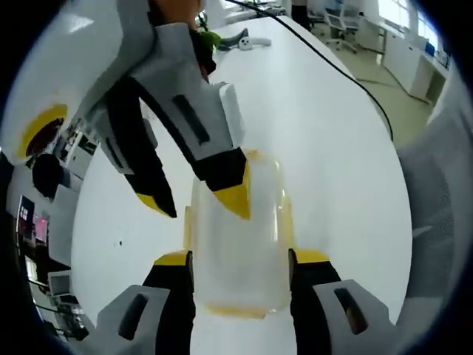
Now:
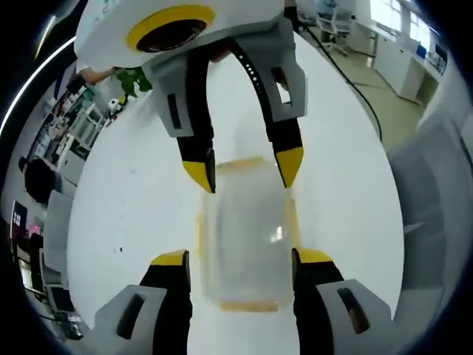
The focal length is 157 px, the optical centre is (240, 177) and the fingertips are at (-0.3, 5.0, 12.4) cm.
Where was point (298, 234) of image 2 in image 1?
[295, 234]
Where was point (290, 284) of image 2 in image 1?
[287, 284]
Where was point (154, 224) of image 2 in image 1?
[154, 219]
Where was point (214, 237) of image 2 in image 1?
[209, 235]
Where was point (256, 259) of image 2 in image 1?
[250, 260]
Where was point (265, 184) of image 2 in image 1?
[261, 181]
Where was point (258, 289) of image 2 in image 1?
[251, 290]
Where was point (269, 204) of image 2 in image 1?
[265, 202]
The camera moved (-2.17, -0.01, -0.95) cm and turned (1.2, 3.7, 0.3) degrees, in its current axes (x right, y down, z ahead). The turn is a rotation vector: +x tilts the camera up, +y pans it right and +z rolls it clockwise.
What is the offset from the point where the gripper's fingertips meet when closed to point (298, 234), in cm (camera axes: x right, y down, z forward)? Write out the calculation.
Same point in image 1: (295, 234)
Lens distortion: too large to triangulate
Depth ~ 20.9 cm
Right of the camera ~ 8.6 cm
Down from the camera ~ 8.2 cm
From the fingertips = (right, down, depth) - fingertips = (8.6, 8.2, 20.9) - (-0.3, 5.0, 12.4) = (8.9, 3.2, 8.5) cm
Between the fingers? no
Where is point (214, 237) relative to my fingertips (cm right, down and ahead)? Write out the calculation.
Same point in image 1: (209, 235)
Lens distortion: small
With the camera's turn undone = (209, 235) rotated by (-1.2, -3.7, -0.3) degrees = (198, 240)
Disparity in x = 198 - 214 = -16 px
Pixels from centre = 198 - 240 = -42 px
Depth = (focal length * move right - pixels from centre * move ahead) / disparity = (157 * (-2.17) - (-42) * (-0.95)) / (-16) = (-340.69 - 39.9) / (-16) = -380.59 / (-16) = 23.8 cm
Right of the camera ~ -4.1 cm
Down from the camera ~ 9.5 cm
From the fingertips = (right, down, depth) - fingertips = (-4.1, 9.5, 23.8) - (-0.3, 5.0, 12.4) = (-3.8, 4.5, 11.4) cm
Between the fingers? no
